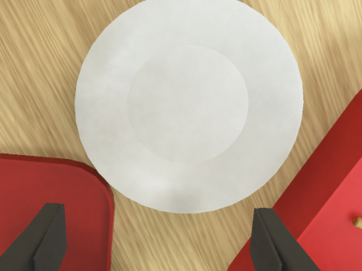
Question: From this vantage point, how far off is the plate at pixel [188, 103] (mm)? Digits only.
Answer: 282

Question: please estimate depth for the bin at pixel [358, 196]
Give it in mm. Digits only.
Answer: 313

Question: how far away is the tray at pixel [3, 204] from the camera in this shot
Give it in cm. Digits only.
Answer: 29.9

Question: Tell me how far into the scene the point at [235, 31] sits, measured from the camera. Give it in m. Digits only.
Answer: 0.261

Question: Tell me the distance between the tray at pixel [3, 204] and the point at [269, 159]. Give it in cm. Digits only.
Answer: 20.5

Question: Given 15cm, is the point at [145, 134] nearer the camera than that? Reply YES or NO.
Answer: NO

